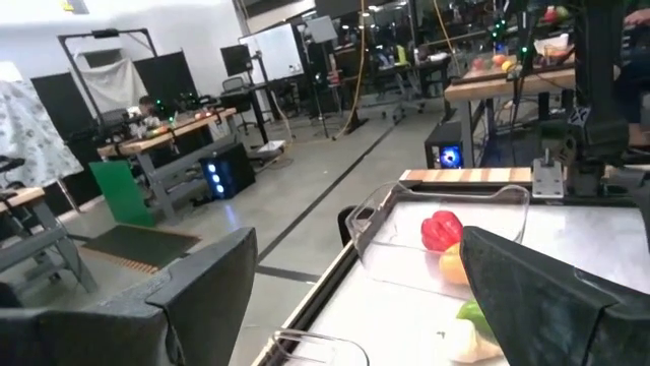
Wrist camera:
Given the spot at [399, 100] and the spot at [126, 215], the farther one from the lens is the spot at [399, 100].
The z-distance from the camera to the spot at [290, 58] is 461 cm.
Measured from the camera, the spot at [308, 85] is 488 cm away.
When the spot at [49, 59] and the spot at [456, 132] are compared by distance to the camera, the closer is the spot at [456, 132].
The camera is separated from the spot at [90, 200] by 394 cm.
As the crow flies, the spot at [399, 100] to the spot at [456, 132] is 276 cm.
